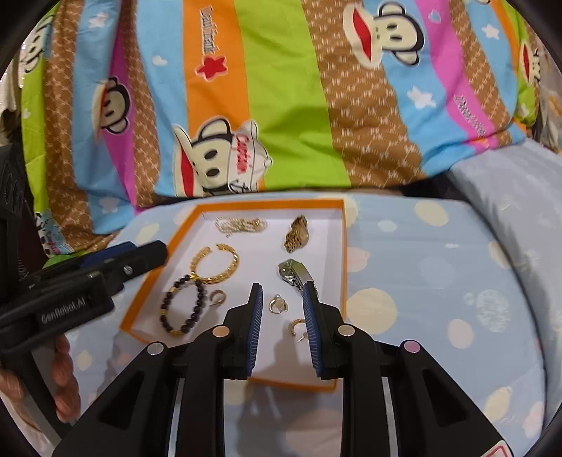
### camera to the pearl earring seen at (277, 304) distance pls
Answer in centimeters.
19.8 cm

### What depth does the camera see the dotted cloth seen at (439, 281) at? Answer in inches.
6.8 in

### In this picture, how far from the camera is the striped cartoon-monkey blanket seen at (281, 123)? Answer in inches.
14.5 in

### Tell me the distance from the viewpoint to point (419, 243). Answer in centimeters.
21.4 cm

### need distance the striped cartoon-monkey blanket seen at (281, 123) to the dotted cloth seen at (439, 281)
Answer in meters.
0.359 m

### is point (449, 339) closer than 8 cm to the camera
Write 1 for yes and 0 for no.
0

